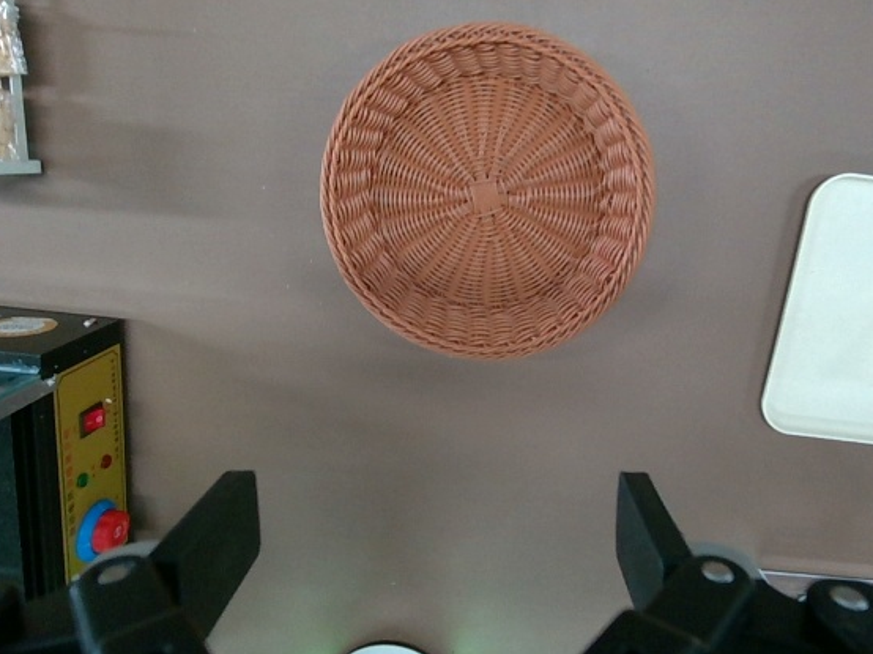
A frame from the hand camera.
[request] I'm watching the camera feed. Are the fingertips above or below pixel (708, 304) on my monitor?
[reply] below
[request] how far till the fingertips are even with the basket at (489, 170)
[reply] approx. 43.3 cm
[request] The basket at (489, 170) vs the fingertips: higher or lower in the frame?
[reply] higher
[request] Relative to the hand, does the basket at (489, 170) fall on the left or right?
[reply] right
